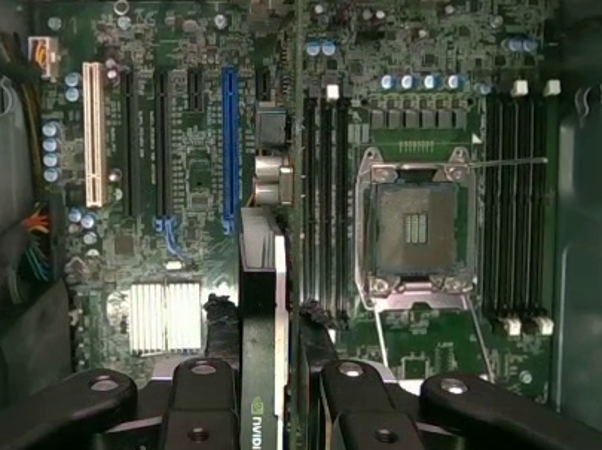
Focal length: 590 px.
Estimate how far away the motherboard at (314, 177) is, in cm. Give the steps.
Actual span ≈ 31.7 cm
Endpoints: (44, 175), (555, 179)
Span in pixels = √((555 - 44)² + (179 - 175)²) = 511 px
Depth = focal length · actual span / span in pixels = 590 · 31.7 / 511 = 36.6 cm
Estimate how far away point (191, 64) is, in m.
0.357
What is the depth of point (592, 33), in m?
0.330
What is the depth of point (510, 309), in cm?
36.8
